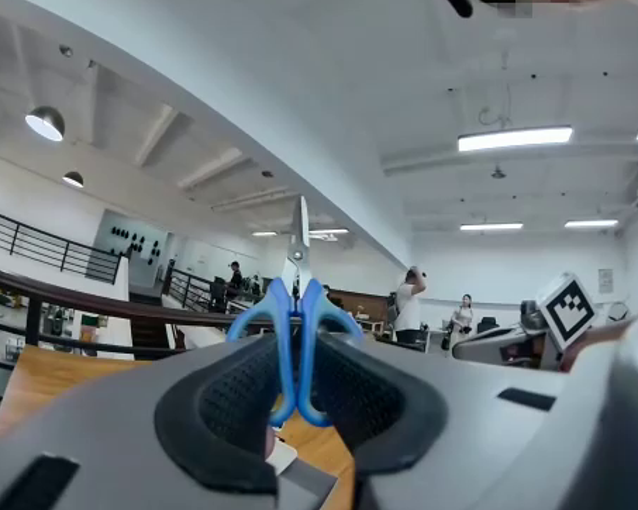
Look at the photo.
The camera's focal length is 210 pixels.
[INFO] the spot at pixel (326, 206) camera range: 2.26 meters
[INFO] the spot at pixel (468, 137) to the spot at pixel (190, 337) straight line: 5.66 meters
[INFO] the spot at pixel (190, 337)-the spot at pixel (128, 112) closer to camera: the spot at pixel (128, 112)
